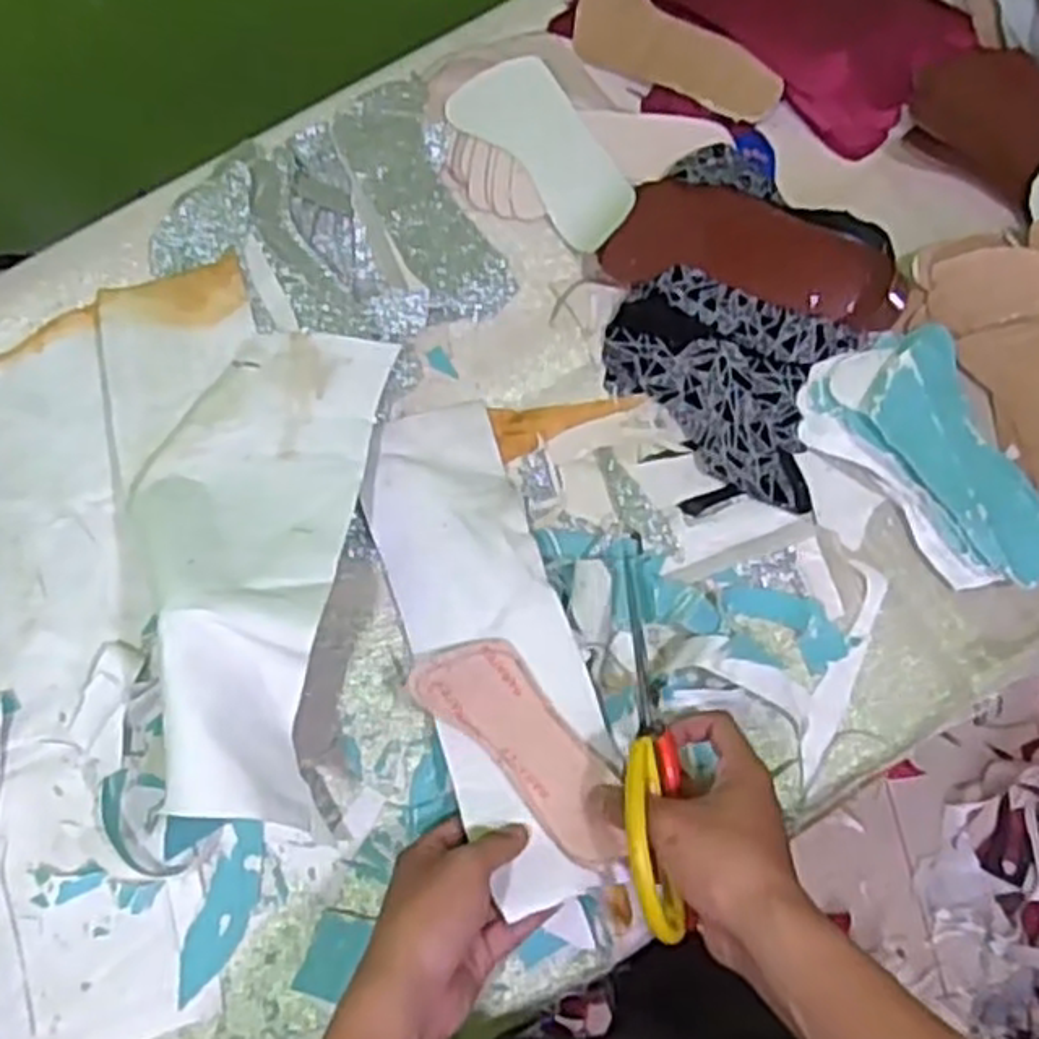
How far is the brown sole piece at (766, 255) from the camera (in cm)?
68.8
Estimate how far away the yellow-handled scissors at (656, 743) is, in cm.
58.5
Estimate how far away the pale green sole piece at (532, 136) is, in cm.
71.8
